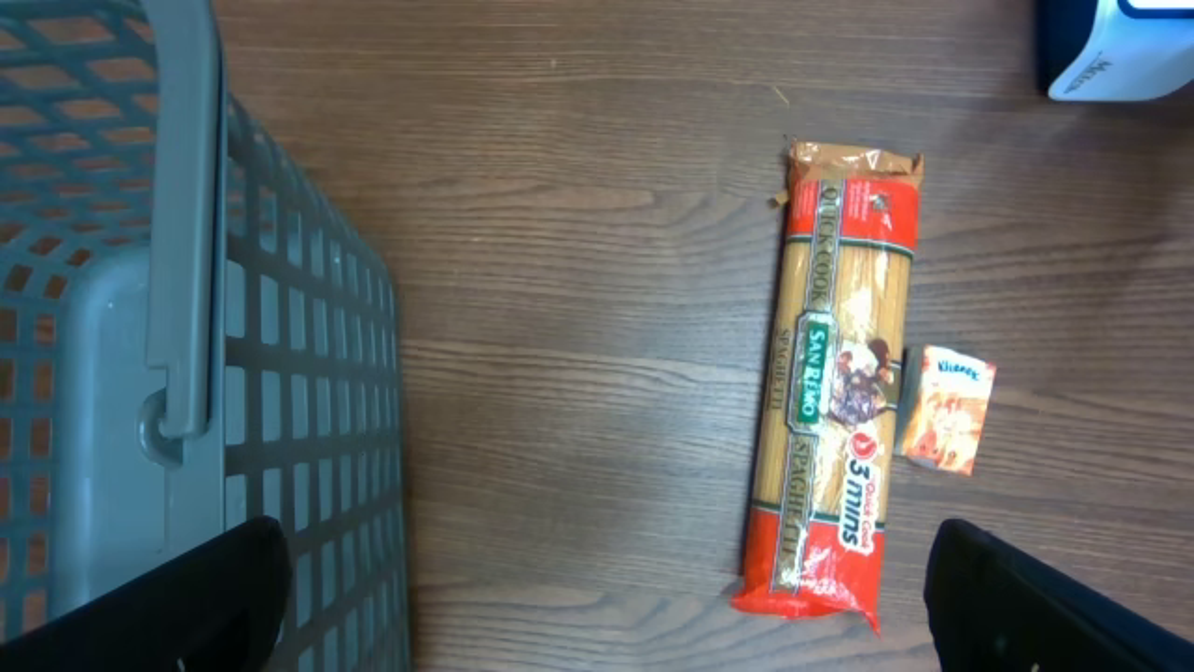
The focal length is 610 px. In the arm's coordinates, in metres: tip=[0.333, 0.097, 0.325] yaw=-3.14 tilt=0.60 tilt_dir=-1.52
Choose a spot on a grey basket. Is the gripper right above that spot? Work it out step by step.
Grey basket: pixel (200, 376)
Going straight down, the gripper lands at: (614, 453)
Gap right in the image ≈ -0.111 m
Gap up in the image ≈ 0.031 m
Image right, in the arm's axes = (cos(yaw), sin(yaw)) = (cos(-3.14), sin(-3.14)) = (-1.000, -0.002)
Image up, in the arm's axes = (-sin(yaw), cos(yaw)) = (0.002, -1.000)
Move = gap right × image right + gap up × image up = -0.111 × (-1.000, -0.002) + 0.031 × (0.002, -1.000) = (0.111, -0.031) m
Goal = tip + move = (0.333, 0.097) + (0.111, -0.031) = (0.444, 0.066) m
Length of the move = √(0.111² + (-0.031)²) = 0.115 m
Lined up (within 0.02 m)? 0.115 ≥ 0.02, so no
